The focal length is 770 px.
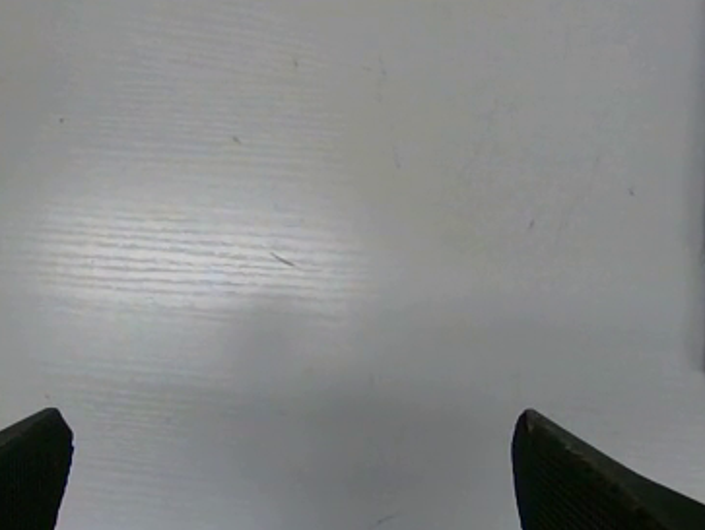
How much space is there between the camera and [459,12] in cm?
36.4

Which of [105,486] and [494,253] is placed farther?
[494,253]

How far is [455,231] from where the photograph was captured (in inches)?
14.07

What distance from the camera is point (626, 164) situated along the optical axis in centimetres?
36.8

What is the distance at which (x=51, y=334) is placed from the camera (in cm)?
33.4

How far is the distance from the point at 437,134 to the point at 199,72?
4.41 inches

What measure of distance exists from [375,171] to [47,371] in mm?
174

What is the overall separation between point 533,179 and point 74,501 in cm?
25.6

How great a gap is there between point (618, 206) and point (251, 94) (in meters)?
0.178

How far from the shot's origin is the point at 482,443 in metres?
0.352

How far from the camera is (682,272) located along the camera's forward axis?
36.8cm

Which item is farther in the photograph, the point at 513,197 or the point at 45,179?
the point at 513,197

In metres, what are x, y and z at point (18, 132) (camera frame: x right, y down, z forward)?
(-0.149, -0.059, 0.339)

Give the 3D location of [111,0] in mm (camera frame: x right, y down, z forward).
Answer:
(-108, -118, 348)

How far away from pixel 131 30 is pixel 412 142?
5.38 inches

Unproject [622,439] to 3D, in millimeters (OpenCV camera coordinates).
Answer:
(127, 83, 360)

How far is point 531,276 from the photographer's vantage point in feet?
1.181

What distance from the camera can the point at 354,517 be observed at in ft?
1.127

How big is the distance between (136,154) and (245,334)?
3.73 inches

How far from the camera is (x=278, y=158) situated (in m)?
0.351

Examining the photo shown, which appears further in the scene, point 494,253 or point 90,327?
point 494,253
